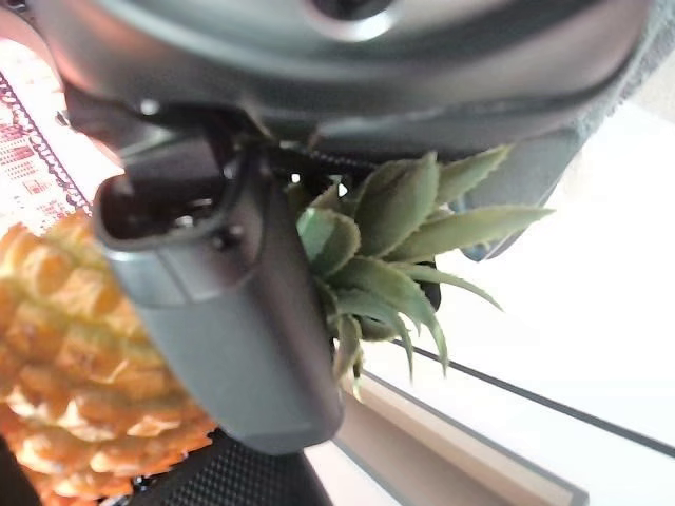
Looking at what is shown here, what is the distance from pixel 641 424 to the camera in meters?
0.827

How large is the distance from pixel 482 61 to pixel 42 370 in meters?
0.164

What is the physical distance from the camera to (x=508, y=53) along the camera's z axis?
4.5 cm

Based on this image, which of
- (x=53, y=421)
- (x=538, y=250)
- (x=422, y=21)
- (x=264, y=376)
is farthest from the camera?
(x=538, y=250)

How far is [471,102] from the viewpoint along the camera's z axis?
0.163ft

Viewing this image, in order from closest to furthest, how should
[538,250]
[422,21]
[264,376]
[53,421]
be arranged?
[422,21] → [264,376] → [53,421] → [538,250]

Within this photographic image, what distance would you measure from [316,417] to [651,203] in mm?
795

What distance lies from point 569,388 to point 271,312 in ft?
4.060

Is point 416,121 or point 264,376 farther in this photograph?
point 264,376

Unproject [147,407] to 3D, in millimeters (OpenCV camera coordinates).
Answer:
(-76, 58, 124)

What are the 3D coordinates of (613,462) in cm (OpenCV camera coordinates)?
(68.1, 50.2, 78.1)

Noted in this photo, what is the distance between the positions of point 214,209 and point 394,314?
0.227 feet

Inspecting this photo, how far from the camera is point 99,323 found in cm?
12.2

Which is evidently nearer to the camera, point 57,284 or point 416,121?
point 416,121

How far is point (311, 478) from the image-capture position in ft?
0.463

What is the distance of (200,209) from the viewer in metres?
0.065

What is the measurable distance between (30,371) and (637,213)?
87.4 centimetres

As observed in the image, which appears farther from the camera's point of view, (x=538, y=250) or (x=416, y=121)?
(x=538, y=250)

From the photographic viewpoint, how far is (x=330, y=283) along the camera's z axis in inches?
4.32

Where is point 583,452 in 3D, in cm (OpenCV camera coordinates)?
(63.8, 50.2, 82.6)

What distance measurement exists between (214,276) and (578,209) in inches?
33.22

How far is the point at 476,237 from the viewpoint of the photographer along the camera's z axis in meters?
0.121

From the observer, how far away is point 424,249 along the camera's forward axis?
119mm
